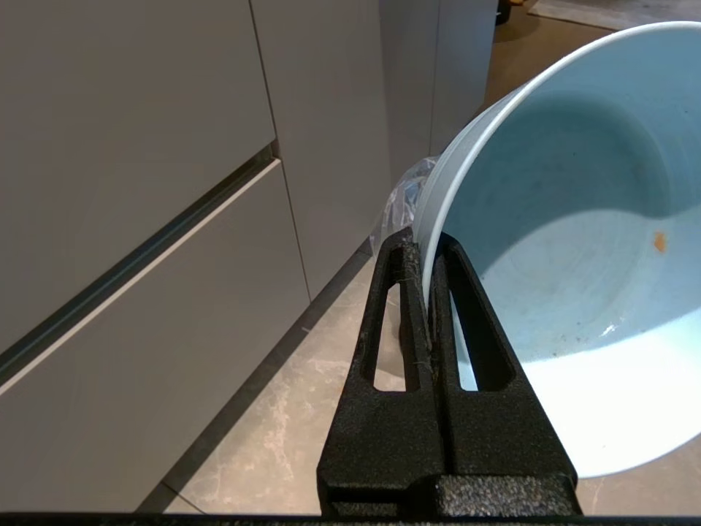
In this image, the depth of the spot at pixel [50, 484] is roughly 504 millimeters.
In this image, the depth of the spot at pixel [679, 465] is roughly 730 millimeters.
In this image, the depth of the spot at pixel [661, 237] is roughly 193 millimeters.
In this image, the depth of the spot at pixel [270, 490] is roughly 752 millimeters.
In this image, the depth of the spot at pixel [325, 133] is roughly 711 millimeters.
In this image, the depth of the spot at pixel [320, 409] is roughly 840 millimeters.
